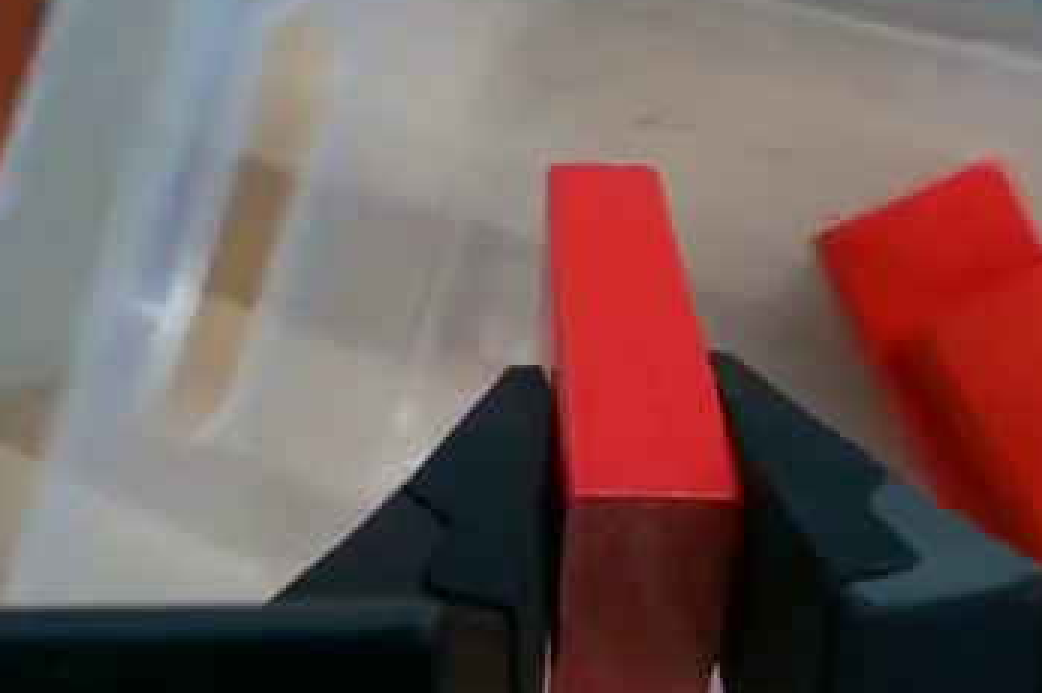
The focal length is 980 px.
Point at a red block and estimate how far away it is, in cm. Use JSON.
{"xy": [615, 341], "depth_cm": 9.5}
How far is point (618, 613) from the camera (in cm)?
7.9
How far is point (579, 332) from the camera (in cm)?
9.6
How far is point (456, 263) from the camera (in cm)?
18.4
